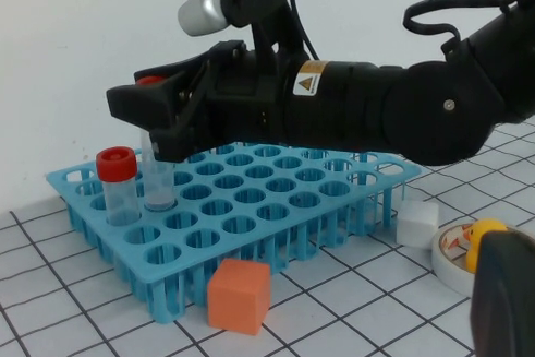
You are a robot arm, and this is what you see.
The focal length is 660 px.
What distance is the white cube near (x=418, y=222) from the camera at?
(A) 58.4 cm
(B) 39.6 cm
(A)
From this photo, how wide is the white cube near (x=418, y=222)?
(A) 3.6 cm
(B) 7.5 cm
(A)
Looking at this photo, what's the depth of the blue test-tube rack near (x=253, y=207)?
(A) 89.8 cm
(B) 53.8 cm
(B)
